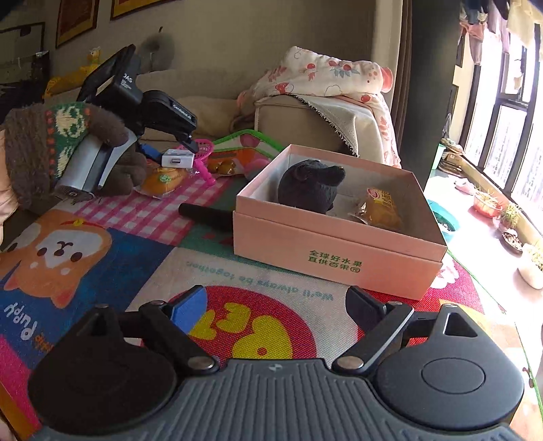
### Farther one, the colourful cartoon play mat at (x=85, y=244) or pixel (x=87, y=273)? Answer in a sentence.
The colourful cartoon play mat at (x=85, y=244) is the more distant one.

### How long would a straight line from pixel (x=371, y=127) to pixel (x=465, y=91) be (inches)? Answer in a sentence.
It comes to 139.2 inches.

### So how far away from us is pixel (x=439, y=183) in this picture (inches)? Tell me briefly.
Estimated at 84.6 inches.

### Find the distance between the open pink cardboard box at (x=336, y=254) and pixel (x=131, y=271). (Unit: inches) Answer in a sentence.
It's about 7.8 inches.

